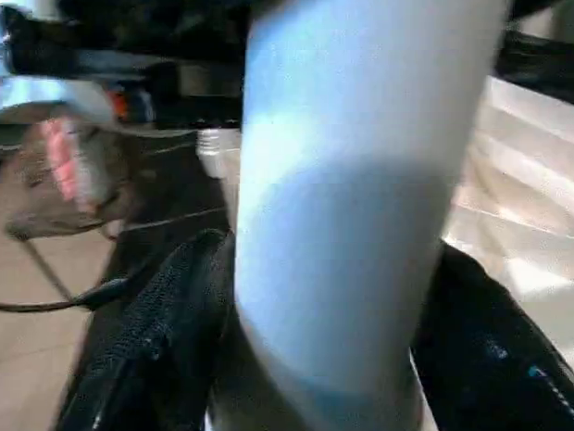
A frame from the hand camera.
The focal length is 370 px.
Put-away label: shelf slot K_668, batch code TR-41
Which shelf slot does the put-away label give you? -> The label gives shelf slot K_668.
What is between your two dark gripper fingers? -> A white cylindrical object
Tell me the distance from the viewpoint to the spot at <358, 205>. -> Close to 2.3 in.
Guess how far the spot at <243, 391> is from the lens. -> It's roughly 2.9 in from the lens.
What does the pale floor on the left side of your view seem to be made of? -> It seems to be made of tiles.
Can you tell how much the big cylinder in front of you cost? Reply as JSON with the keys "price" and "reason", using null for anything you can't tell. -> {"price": null, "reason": "The photo doesn't show what it cost."}
